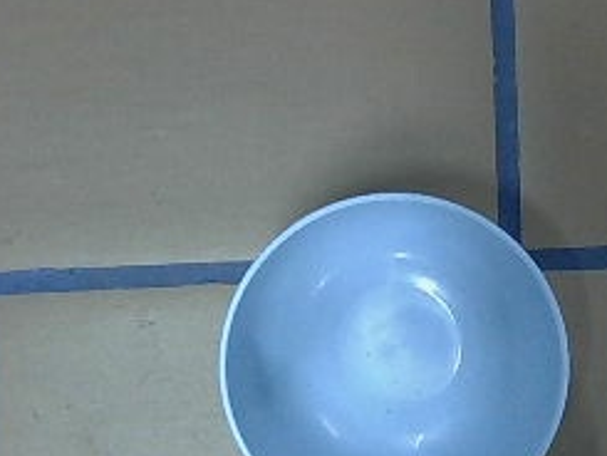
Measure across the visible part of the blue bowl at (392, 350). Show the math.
Actual size ≈ 14.2 cm
Edges: (221, 365), (568, 365)
Size in the image = 568 - 221 = 347 px
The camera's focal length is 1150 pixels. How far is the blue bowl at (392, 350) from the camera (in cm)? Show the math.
Depth = focal length · actual size / size in the image = 1150 · 14.2 / 347 = 47.1 cm
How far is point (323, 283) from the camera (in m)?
0.495
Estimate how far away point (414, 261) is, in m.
0.497
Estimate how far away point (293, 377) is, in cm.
49.4
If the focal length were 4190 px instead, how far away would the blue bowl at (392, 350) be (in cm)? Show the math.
Depth = focal length · actual size / size in the image = 4190 · 14.2 / 347 = 171.5 cm
